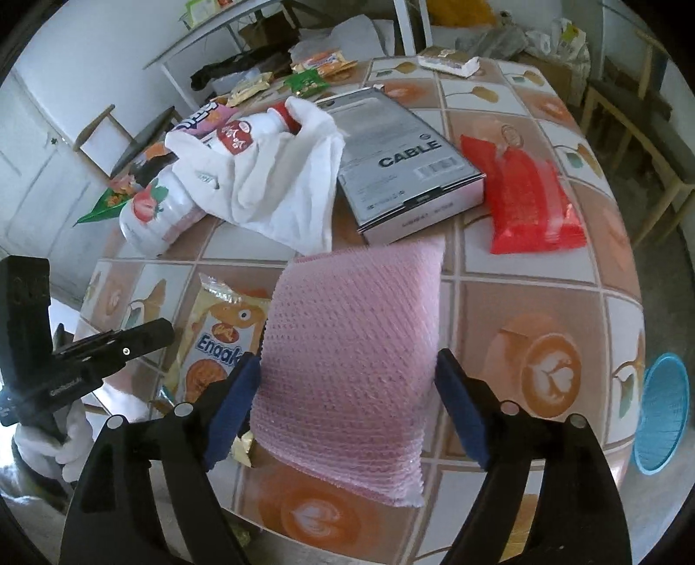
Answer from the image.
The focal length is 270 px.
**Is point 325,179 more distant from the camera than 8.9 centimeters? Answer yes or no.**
Yes

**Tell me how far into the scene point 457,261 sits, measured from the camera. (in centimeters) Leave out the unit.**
14.5

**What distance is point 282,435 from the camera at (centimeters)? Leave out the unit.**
9.9

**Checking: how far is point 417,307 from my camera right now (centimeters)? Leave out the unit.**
10.0

